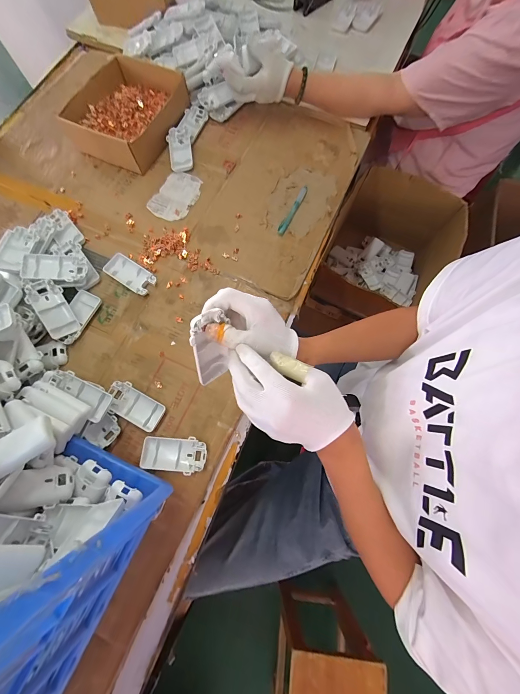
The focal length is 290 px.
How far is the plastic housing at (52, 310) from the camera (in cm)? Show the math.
Edge pixels: (37, 281), (65, 337)
Real size across the line of sight: about 10.6 cm
Size in the image = sqrt((65 - 37)^2 + (337 - 281)^2) = 63 px
Depth = focal length * real size / size in the image = 290 * 10.6 / 63 = 48.8 cm
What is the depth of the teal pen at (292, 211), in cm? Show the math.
Edge pixels: (307, 187), (278, 235)
Real size across the line of sight: about 11.0 cm
Size in the image = sqrt((307 - 278)^2 + (235 - 187)^2) = 56 px
Depth = focal length * real size / size in the image = 290 * 11.0 / 56 = 57.0 cm
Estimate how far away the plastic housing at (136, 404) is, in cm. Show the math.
Edge pixels: (108, 389), (159, 423)
Real size across the line of sight: about 9.7 cm
Size in the image = sqrt((159 - 108)^2 + (423 - 389)^2) = 61 px
Depth = focal length * real size / size in the image = 290 * 9.7 / 61 = 46.1 cm
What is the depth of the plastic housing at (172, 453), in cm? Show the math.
Edge pixels: (141, 450), (206, 459)
Real size across the line of sight: about 10.0 cm
Size in the image = sqrt((206 - 141)^2 + (459 - 450)^2) = 66 px
Depth = focal length * real size / size in the image = 290 * 10.0 / 66 = 43.9 cm
